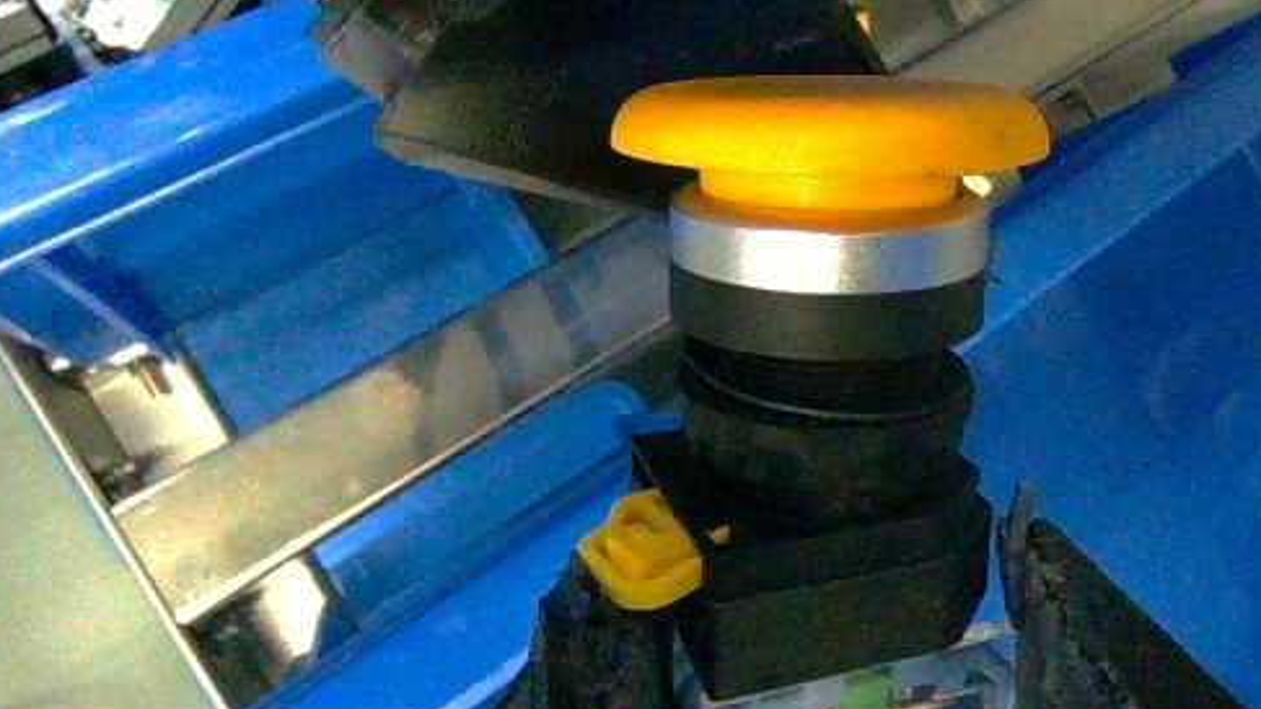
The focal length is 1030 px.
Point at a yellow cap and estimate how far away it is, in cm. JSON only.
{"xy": [793, 146], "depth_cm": 7.7}
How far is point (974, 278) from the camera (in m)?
0.085
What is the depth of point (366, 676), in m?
0.145
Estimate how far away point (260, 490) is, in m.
0.260
